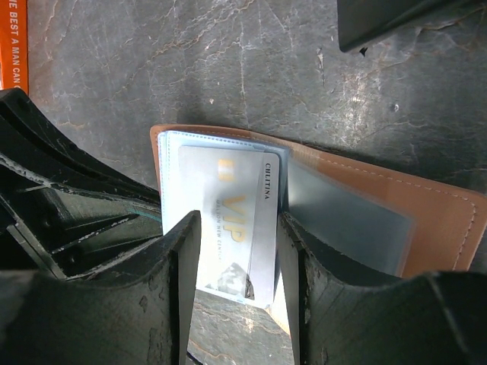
### the brown cover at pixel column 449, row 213 less than 45 millimetres from the end effector fingertips
no

